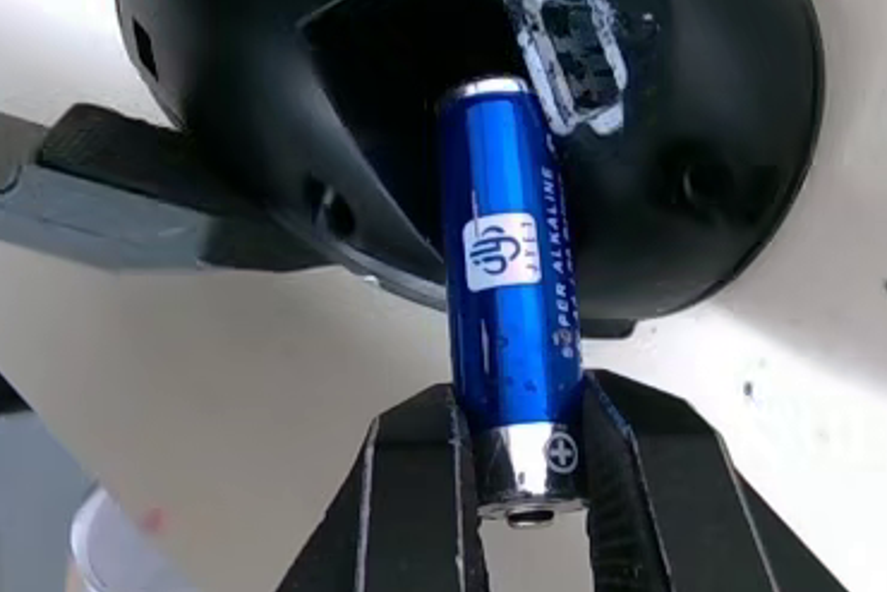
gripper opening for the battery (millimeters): 14
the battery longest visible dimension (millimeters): 48
